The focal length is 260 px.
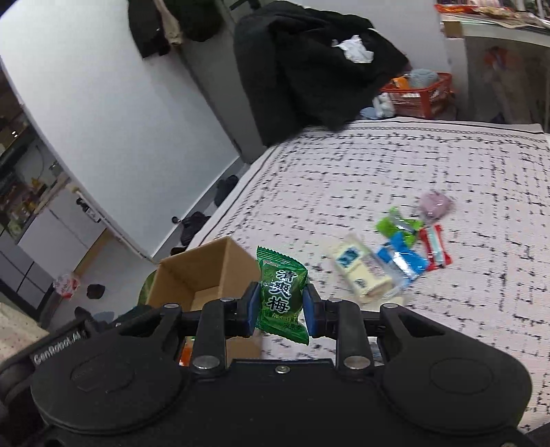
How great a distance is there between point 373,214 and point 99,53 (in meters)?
1.53

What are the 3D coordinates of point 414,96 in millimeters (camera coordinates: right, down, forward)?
(302, -299, 478)

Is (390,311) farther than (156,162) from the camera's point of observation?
No

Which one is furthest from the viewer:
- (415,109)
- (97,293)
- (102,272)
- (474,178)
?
(102,272)

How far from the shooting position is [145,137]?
1.23 meters

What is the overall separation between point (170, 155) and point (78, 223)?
1441mm

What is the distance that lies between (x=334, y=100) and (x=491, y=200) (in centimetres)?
43.3

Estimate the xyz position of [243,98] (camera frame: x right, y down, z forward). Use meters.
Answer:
(-0.225, -0.735, 1.339)

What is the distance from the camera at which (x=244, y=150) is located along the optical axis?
1.71 meters

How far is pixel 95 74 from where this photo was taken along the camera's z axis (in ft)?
2.95

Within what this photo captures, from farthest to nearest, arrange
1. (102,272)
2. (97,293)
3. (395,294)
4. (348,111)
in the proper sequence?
(102,272), (97,293), (348,111), (395,294)

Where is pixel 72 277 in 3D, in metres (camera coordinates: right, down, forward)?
(-1.933, 0.470, 1.740)

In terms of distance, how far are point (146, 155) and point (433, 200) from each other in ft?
4.60

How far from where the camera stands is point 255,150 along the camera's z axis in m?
1.65

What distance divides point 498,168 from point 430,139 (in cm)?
16.0

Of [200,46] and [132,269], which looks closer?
[200,46]

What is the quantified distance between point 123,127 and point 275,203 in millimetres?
1142

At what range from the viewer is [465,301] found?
0.23 metres

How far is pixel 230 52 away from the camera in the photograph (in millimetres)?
1106

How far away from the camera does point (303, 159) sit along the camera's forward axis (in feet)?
1.86

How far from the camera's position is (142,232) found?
1.31 m

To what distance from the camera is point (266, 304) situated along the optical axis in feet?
0.43

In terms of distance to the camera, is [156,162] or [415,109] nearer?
[415,109]
